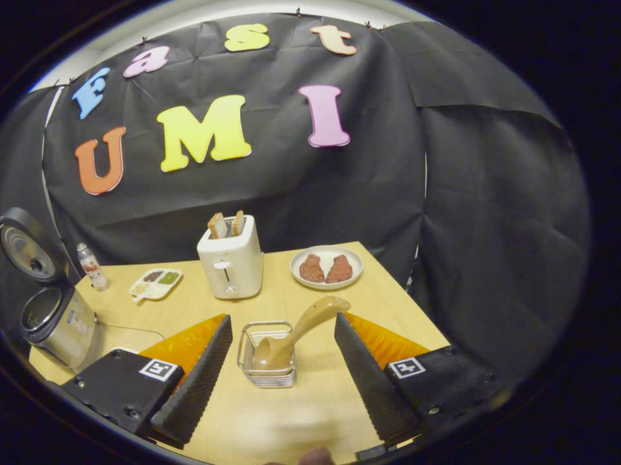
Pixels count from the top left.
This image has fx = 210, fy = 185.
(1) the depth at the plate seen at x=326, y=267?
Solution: roughly 58.3cm
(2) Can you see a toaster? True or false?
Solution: true
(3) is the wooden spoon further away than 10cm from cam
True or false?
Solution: true
